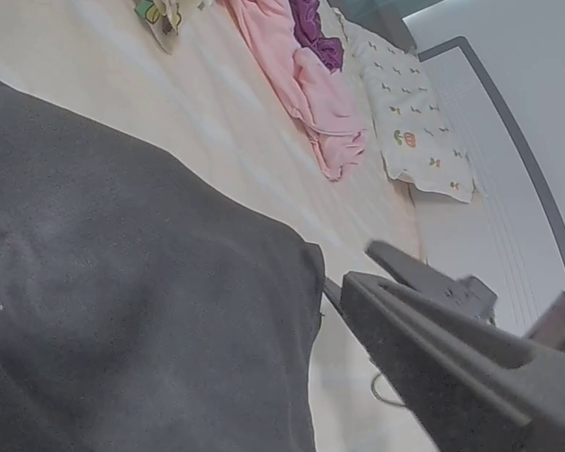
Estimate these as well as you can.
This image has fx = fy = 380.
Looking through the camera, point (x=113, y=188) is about 0.14 m away.
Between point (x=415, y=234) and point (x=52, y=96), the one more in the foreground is point (x=52, y=96).
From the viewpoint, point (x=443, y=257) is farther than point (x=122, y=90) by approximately 1.04 m.
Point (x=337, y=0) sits 1.52 m from the camera.
